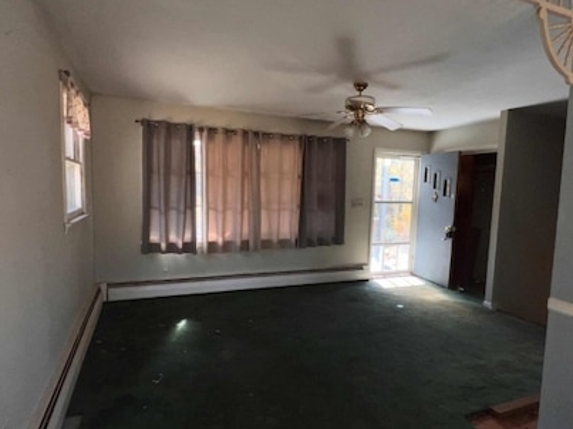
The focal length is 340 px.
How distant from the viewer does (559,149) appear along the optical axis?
399cm

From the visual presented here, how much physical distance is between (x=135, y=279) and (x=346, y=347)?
2579 mm

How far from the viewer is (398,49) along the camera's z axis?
225 cm

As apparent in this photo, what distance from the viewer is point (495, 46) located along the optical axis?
7.11 ft

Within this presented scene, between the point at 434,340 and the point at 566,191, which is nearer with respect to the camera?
the point at 566,191

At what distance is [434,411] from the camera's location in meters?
1.99

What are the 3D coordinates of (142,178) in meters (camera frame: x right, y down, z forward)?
(-1.61, -0.40, 3.95)

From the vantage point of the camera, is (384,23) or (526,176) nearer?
(384,23)

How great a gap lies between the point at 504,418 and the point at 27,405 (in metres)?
2.54

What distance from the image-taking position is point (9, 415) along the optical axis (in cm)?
137

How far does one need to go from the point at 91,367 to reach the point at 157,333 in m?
0.66

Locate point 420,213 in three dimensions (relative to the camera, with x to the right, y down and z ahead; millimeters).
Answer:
(2034, 1, 5064)

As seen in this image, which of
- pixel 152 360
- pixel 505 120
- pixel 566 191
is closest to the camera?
pixel 566 191

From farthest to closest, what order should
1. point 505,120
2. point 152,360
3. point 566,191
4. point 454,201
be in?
point 454,201
point 505,120
point 152,360
point 566,191

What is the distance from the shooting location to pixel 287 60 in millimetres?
2535

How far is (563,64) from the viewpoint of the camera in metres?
1.37

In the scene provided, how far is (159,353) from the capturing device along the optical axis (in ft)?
8.91

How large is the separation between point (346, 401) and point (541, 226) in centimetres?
354

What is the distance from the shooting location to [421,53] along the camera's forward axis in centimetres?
231

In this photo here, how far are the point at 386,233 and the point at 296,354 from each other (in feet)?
10.2

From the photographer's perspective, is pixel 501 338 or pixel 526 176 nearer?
pixel 501 338

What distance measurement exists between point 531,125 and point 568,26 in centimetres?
302

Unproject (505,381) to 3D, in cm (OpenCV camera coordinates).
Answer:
(157, 120, 233)
